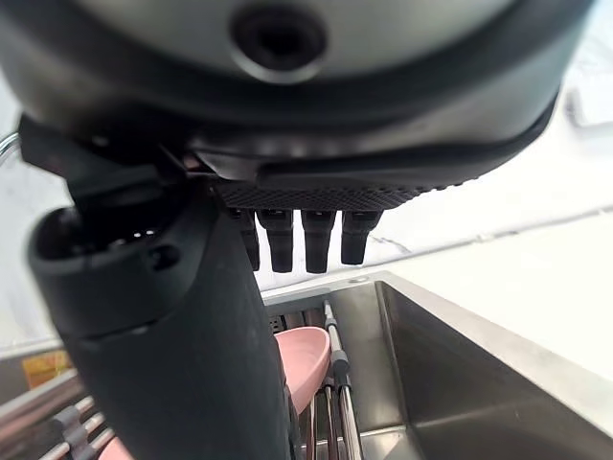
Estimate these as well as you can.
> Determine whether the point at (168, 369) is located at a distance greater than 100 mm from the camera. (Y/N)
N
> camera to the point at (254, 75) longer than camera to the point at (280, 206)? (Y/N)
N
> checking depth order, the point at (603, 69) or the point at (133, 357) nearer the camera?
point at (133, 357)
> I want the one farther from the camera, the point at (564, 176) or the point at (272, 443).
point at (564, 176)
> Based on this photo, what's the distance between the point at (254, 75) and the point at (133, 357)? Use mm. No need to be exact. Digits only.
52
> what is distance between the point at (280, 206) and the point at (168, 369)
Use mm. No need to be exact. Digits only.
49
